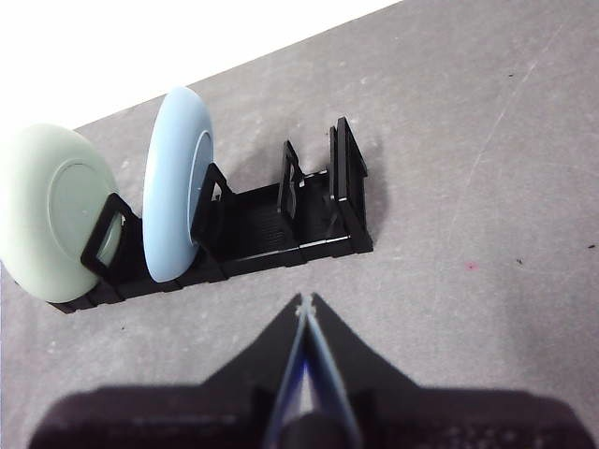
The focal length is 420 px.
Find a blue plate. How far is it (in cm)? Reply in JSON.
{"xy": [182, 152], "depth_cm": 35.6}
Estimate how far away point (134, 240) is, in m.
0.535
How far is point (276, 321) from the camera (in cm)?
10.8
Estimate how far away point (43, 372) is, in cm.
47.9
